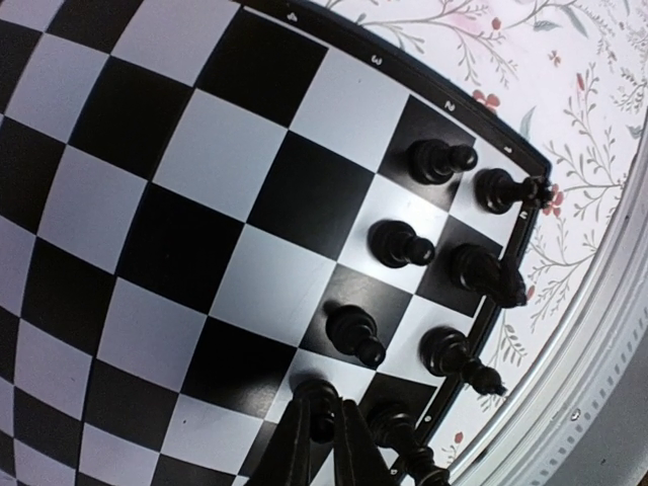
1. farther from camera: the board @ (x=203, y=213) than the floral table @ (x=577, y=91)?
nope
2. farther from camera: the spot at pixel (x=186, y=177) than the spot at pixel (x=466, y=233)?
nope
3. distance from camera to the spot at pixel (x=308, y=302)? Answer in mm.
approx. 110 mm
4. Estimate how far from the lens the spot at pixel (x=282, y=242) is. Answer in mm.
approx. 106 mm
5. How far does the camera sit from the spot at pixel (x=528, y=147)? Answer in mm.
approx. 125 mm
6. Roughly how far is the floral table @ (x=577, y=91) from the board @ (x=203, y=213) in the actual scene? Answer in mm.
approx. 205 mm
